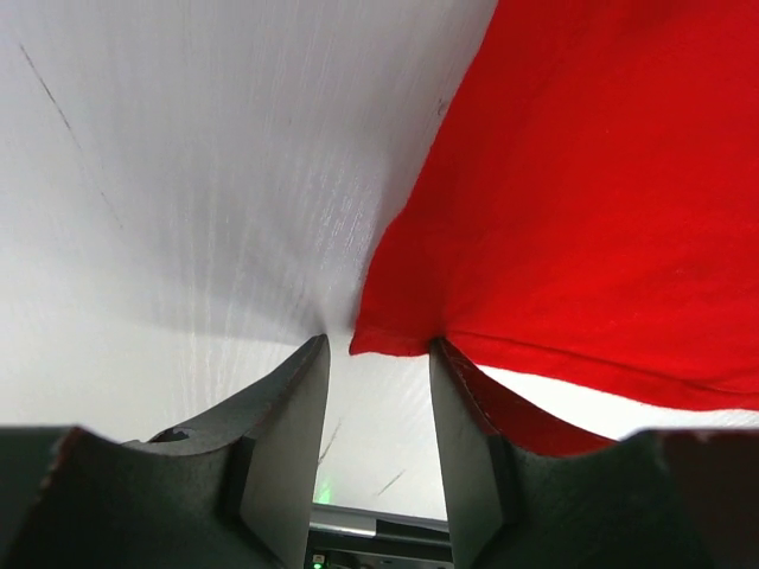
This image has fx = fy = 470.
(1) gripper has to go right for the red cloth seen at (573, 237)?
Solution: Yes.
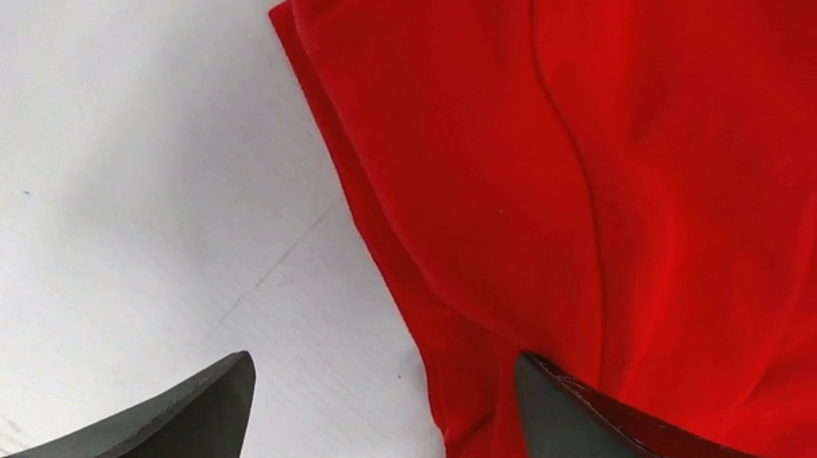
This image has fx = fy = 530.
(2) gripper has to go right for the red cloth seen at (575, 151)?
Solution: Yes.
